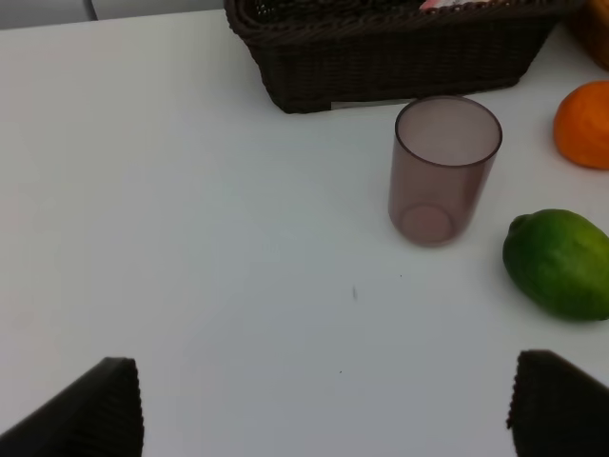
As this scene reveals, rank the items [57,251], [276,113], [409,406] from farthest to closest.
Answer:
[276,113] > [57,251] > [409,406]

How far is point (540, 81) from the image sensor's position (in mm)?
535

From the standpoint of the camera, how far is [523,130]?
19.67 inches

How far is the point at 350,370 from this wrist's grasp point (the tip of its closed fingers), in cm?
26.1

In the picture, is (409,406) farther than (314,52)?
No

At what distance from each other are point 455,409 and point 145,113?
1.161 ft

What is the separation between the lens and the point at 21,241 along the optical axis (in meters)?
0.438

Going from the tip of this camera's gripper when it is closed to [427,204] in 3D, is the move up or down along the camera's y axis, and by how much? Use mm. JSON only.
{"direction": "up", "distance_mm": 49}

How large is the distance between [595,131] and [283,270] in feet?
0.847

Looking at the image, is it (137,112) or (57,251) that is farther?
(137,112)

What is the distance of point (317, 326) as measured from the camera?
396 millimetres

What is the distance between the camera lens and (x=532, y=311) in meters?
0.399

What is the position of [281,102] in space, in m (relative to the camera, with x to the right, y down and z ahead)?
(-0.025, -0.113, 0.502)

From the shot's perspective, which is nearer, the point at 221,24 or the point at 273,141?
the point at 273,141

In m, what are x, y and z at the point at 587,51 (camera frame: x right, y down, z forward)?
(0.266, -0.173, 0.558)

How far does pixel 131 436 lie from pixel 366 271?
1.028ft

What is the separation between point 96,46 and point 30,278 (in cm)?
25.9

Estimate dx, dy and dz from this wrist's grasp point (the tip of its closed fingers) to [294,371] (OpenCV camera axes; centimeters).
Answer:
(-1.3, 6.1, 25.3)

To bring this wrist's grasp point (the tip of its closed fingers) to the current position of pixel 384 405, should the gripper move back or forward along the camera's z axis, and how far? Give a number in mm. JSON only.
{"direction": "forward", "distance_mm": 240}

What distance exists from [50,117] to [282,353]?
30.4 centimetres

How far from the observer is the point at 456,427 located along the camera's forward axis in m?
0.356

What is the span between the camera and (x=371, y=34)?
43.9 cm

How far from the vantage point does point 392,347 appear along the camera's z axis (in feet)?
1.266

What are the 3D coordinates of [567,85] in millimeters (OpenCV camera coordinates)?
(235, -134, 532)

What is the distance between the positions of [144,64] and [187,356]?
0.993 feet

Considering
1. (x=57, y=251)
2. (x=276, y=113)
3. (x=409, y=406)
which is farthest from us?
(x=276, y=113)

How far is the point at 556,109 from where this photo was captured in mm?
514
